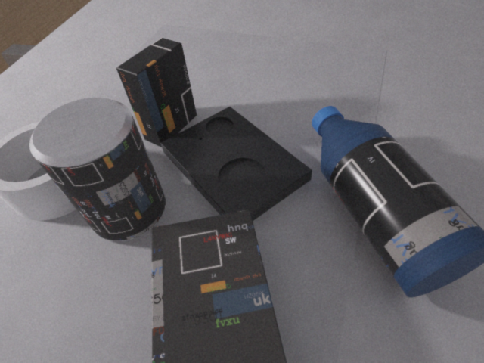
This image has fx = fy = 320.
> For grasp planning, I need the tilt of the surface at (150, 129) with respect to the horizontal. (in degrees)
90°
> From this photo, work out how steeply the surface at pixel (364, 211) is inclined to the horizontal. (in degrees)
74°
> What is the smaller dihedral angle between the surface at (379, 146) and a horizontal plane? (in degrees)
2°
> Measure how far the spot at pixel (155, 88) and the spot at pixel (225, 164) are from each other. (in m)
0.105 m
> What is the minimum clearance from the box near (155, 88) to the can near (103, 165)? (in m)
0.051 m
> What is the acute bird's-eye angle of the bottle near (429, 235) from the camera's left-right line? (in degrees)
71°
